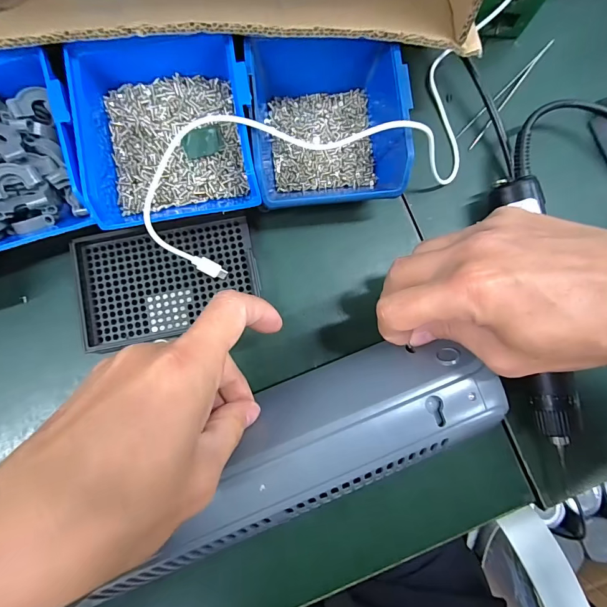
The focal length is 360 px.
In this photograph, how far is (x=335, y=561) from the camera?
0.279 meters

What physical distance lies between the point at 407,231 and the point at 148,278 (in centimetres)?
21.7

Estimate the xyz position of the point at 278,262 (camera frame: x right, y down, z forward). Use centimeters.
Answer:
(-2.1, -3.5, 30.5)

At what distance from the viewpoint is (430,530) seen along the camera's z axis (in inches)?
11.24

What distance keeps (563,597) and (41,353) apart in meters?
0.552

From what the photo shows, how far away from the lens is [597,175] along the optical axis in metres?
0.332

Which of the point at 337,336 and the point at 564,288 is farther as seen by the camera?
the point at 337,336

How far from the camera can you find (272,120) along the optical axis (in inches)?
12.08

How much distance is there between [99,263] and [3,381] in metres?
0.132

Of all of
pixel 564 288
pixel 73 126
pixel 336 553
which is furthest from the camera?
pixel 336 553

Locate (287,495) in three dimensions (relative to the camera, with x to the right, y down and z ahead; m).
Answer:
(-0.009, 0.110, 0.207)

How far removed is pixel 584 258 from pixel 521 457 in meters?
0.203

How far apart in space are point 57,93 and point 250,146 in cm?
13.6

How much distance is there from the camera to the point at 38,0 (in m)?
0.262

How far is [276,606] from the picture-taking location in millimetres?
280

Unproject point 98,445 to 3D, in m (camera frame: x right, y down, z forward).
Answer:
(-0.073, 0.051, 0.130)

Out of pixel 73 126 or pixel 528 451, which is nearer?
pixel 73 126

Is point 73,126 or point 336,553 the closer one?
point 73,126

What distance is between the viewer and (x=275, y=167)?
0.985 ft

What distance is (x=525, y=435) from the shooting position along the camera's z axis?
29.9cm

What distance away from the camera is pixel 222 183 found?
0.287 meters

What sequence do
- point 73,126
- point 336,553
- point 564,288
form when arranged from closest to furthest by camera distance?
point 564,288 → point 73,126 → point 336,553

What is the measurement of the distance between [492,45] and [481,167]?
12.5cm
